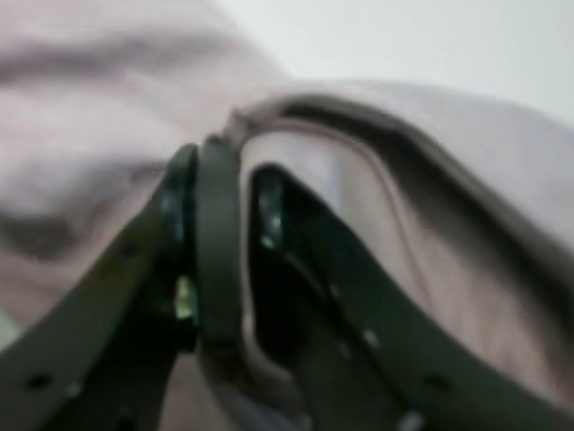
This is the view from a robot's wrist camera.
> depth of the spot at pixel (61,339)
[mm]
The depth is 63 mm.
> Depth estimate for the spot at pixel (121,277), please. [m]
It's about 0.076 m away.
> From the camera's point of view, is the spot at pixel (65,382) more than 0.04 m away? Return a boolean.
true
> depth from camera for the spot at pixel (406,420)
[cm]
It's about 5.5 cm away.
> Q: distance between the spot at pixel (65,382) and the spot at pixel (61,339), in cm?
Around 0.9 cm.
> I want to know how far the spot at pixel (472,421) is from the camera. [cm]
About 5.4 cm.
